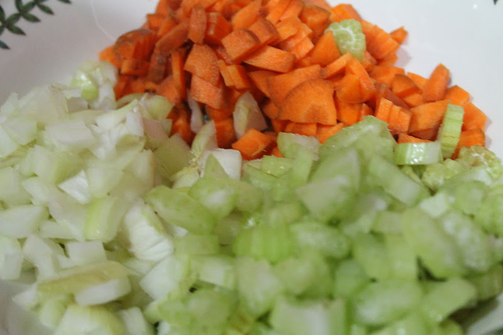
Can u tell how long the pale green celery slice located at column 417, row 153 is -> 11 mm.
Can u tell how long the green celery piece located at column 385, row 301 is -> 14 mm.
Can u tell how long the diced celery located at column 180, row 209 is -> 16 mm.
